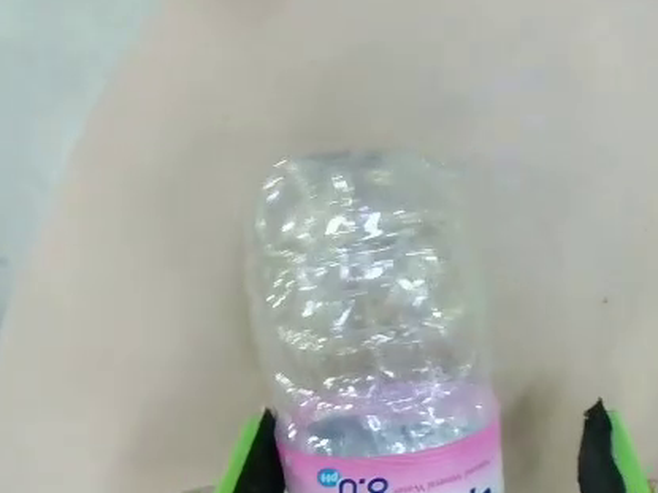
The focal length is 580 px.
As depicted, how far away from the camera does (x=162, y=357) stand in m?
0.17

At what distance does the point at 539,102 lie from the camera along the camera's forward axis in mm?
150

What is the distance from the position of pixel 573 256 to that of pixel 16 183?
0.579 ft

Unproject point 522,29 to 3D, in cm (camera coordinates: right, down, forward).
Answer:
(5.3, -6.2, 14.8)

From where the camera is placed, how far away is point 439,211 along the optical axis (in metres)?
0.12

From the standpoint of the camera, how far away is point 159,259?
0.17 m

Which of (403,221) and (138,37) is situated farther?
(138,37)

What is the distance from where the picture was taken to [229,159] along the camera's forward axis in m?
0.16

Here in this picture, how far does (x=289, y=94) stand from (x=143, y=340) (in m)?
0.09

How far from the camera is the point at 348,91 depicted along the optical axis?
0.511 ft

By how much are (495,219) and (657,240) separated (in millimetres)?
51

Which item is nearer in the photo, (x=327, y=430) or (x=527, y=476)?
(x=327, y=430)

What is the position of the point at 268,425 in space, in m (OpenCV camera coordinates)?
(-0.015, 0.043, 0.135)

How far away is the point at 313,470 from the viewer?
121 millimetres

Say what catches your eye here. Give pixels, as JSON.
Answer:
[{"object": "clear bottle", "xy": [370, 366]}]

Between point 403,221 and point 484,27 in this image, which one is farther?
point 484,27

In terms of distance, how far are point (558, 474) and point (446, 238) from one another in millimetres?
98

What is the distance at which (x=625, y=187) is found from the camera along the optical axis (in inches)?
5.91
